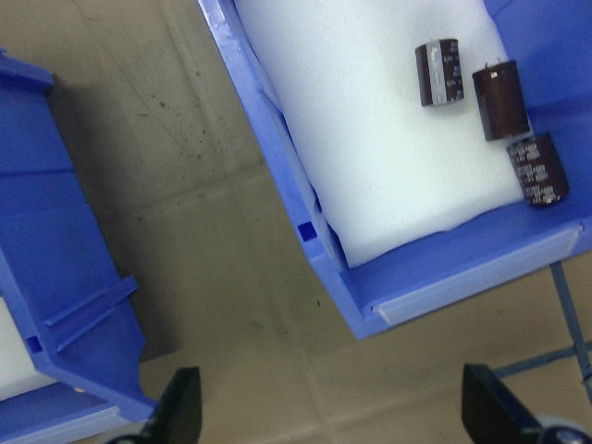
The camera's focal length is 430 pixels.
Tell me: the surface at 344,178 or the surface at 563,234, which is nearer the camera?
The surface at 563,234.
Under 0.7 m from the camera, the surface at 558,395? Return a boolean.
True
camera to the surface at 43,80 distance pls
0.351 m.
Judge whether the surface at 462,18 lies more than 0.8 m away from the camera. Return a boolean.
False
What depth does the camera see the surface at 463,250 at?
0.318 m.
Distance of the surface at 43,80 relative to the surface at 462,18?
0.342 m.
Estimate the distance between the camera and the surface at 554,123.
0.311 m.
